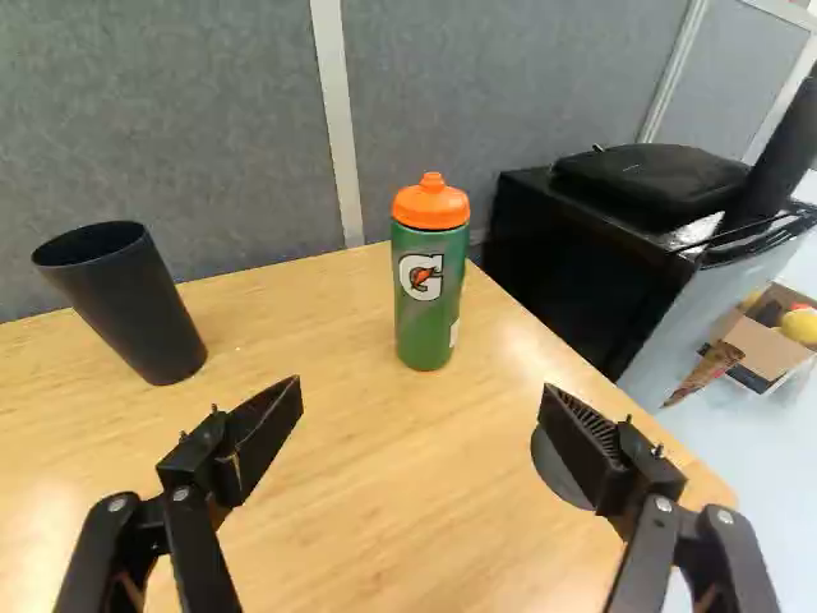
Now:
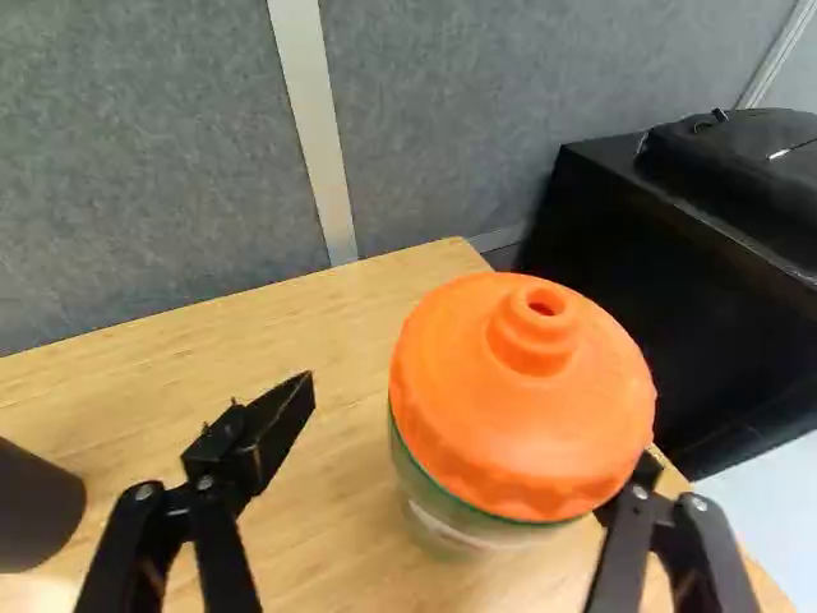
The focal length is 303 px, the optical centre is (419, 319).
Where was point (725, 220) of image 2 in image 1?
[594, 208]
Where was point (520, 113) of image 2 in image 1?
[470, 152]
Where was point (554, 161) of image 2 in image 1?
[497, 184]
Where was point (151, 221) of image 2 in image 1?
[240, 212]
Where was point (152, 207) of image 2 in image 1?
[242, 203]
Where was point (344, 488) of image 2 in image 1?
[363, 345]
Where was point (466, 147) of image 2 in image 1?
hidden
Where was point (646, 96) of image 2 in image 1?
[558, 141]
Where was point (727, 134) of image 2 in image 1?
[600, 159]
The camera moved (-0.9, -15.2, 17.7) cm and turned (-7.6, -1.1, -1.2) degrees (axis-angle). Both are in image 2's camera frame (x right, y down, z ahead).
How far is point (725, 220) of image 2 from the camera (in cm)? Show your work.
Match in image 1: (594, 208)
Lens distortion: too large to triangulate
Estimated depth ≈ 32.6 cm
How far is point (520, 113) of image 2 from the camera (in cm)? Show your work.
Match in image 1: (470, 152)
Lens distortion: small
Corrected for the turn = (470, 152) rotated by (7.6, 1.1, 1.2) degrees = (485, 96)
Shift in x = 485 − 520 = -35 px
Pixels from centre = 485 − 419 = 66 px
Depth = (focal length × move right − pixels from centre × move ahead) ÷ shift = (303 × (-0.9) − 66 × 17.7) ÷ (-35) = (-272.7 − 1168.2) ÷ (-35) = -1440.9 ÷ (-35) = 41.2 cm
